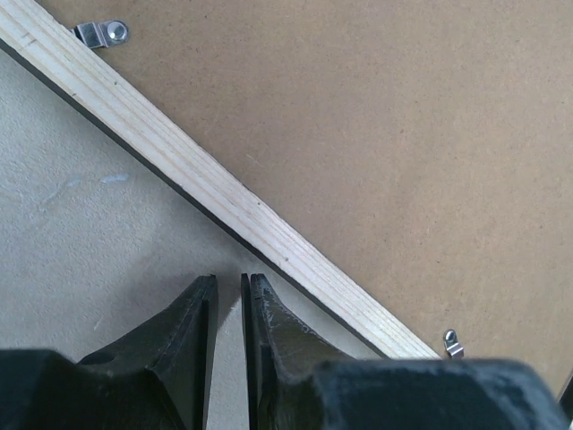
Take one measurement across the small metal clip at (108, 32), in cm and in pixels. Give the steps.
Actual size ≈ 1.6 cm
Endpoints: (77, 36), (128, 31)
Size in the image = √((128 - 77)² + (36 - 31)²) = 51 px
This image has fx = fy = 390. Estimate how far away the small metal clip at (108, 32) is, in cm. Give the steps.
Distance from the camera = focal length · actual size / size in the image = 390 · 1.6 / 51 = 12.2 cm
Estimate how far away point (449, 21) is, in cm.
17.1
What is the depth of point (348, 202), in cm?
16.0
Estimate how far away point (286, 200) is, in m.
0.151
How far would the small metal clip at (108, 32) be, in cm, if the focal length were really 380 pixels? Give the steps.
Distance from the camera = focal length · actual size / size in the image = 380 · 1.6 / 51 = 11.9 cm
